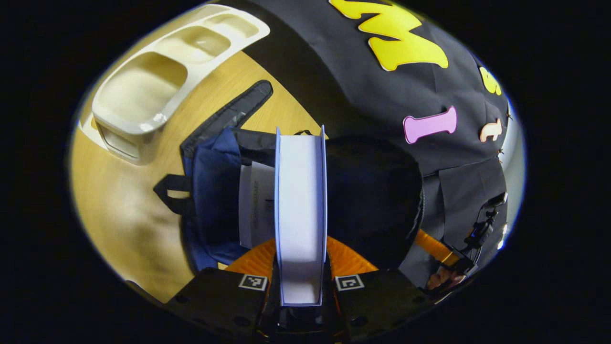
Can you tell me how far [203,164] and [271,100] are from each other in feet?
1.030

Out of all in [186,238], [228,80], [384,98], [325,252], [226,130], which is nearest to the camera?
[325,252]

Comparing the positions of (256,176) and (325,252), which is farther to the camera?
(256,176)

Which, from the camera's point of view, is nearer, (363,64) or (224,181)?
(224,181)

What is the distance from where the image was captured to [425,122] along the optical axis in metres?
0.441

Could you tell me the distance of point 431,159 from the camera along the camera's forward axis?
61.2cm

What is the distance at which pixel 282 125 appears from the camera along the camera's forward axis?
0.425m

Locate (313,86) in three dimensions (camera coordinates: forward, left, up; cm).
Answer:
(43.5, -3.2, 33.5)

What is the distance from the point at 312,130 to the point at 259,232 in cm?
47.6

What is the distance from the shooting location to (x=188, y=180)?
0.590ft

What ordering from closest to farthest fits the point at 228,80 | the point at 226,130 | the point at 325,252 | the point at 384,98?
the point at 325,252, the point at 226,130, the point at 228,80, the point at 384,98

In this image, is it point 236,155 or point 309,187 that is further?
point 236,155

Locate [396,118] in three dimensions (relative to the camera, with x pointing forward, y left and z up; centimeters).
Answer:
(47.4, -35.6, 24.4)

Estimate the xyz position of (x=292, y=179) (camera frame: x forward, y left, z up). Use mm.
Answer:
(113, 8, -4)

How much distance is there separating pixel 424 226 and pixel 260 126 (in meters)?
1.076

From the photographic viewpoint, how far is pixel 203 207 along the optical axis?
18.7 cm

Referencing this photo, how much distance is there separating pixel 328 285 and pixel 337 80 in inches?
21.23

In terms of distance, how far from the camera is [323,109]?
1.764ft

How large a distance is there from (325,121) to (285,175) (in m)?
0.566

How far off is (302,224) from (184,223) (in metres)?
0.192

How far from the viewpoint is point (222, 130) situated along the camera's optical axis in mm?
242

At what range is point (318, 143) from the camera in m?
0.118

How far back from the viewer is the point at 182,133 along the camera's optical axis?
0.181 metres
